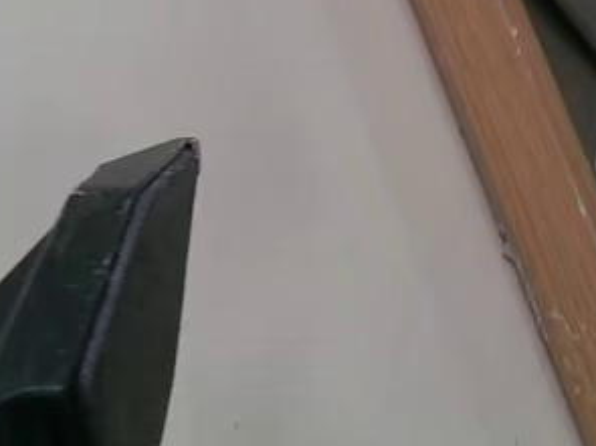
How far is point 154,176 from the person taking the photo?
0.084m

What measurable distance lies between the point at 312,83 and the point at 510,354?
0.262ft

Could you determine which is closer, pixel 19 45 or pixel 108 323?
pixel 108 323

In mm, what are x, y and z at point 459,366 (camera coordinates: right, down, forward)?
(36, 32, 183)

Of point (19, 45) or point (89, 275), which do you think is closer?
point (89, 275)

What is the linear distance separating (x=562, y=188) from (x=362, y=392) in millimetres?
69

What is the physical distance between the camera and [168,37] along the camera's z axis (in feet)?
0.539

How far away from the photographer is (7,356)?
65mm

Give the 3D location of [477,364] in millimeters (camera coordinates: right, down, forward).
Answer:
(41, 32, 186)

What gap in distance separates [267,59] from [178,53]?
0.022 meters

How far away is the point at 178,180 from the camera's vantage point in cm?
8.9

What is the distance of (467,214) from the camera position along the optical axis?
0.652 feet

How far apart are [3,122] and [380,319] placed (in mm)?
85

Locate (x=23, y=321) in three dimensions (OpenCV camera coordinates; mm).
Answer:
(-22, 8, 68)

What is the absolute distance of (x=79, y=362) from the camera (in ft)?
0.210

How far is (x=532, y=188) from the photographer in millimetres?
193

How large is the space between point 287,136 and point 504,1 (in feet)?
0.222

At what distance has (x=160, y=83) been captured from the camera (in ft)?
0.526

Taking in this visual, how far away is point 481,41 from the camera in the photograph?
7.78 inches
